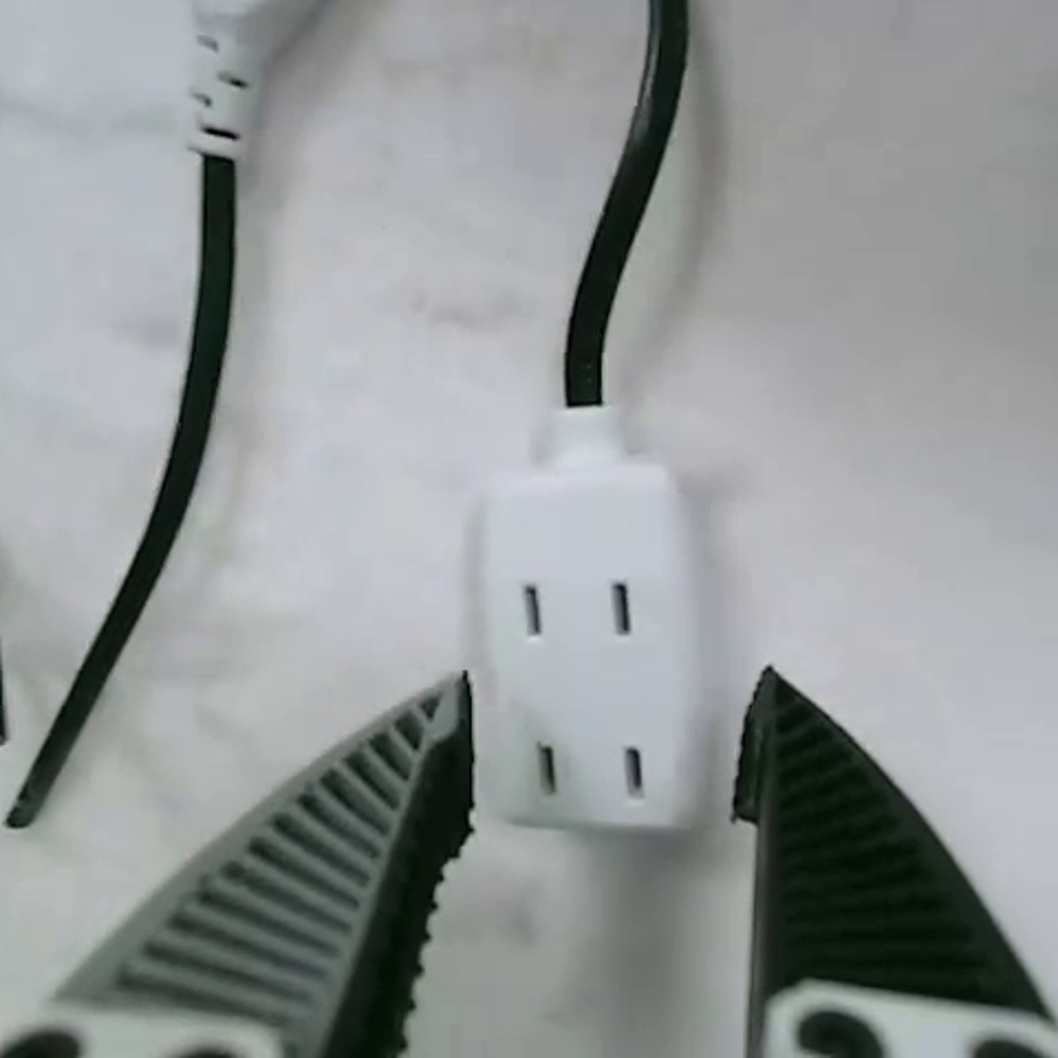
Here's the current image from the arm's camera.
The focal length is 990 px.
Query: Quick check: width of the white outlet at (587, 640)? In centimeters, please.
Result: 3.4 cm
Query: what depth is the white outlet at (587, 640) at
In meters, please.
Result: 0.146 m
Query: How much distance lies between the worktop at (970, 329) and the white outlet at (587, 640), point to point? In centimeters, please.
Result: 6.6 cm
